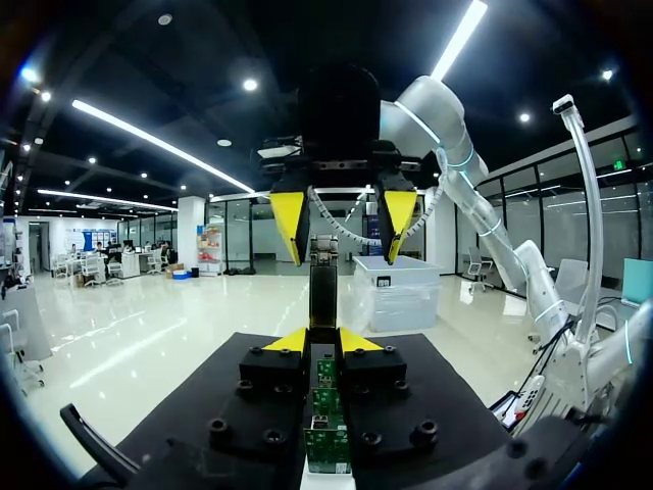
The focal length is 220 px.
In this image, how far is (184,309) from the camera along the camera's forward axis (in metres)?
2.764

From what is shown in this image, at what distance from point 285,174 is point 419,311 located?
247.8 centimetres

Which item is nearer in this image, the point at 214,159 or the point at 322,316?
the point at 322,316

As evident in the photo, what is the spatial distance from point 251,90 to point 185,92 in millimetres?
813

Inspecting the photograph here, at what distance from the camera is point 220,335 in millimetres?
2112

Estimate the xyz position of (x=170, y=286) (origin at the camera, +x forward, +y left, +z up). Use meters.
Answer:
(4.011, 3.714, -0.889)

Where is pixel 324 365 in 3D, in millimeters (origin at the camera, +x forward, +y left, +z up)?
(311, 6, -190)

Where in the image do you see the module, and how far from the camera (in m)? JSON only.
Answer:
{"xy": [323, 282], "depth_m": 0.108}

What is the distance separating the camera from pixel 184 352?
1.616 m

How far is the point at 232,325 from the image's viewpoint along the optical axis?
7.982ft

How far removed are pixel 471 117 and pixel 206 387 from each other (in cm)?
358.9

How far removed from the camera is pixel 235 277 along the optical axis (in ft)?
17.886

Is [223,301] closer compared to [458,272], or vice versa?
[223,301]

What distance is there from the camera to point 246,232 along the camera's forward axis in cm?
574.3

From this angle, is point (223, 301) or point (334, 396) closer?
point (334, 396)

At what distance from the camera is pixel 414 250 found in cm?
532.7

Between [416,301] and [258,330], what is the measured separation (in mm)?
1880

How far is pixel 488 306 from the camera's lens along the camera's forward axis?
2738mm
